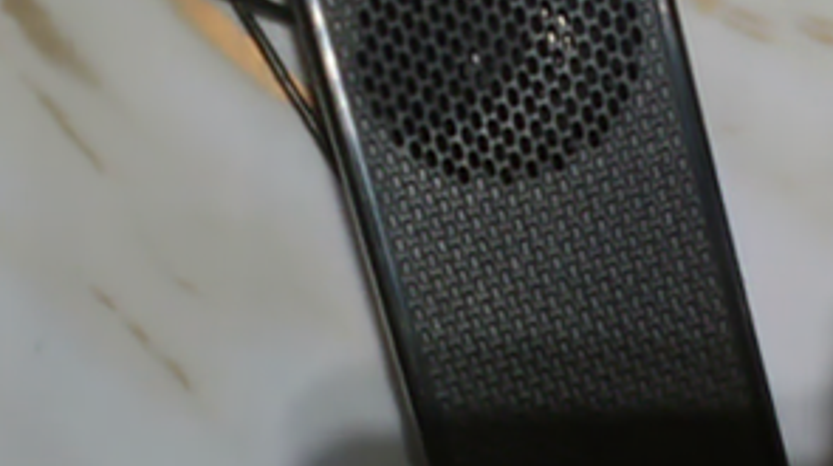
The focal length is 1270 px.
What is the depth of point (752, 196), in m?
0.265
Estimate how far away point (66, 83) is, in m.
0.260
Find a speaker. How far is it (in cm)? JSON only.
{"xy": [487, 18], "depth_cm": 19.0}
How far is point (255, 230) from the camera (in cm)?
26.4
